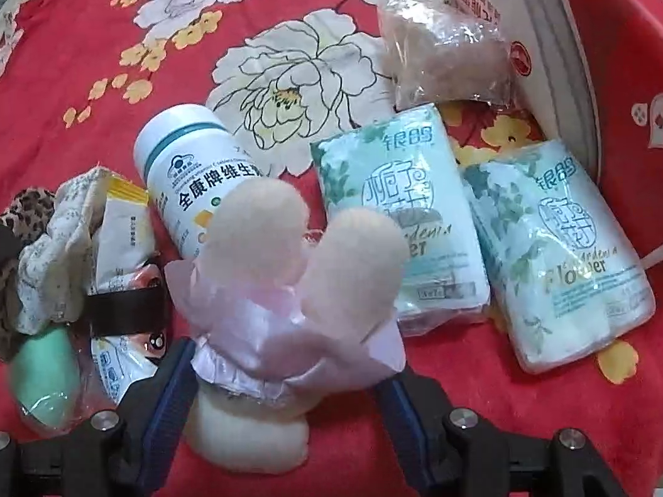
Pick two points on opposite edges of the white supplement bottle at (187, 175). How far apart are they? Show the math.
True span ≈ 4.5 cm
Edges: (153, 204), (233, 138)
Span in the image = √((233 − 153)² + (204 − 138)²) = 104 px
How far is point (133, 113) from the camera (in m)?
0.235
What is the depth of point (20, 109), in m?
0.323
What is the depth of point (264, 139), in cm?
18.8
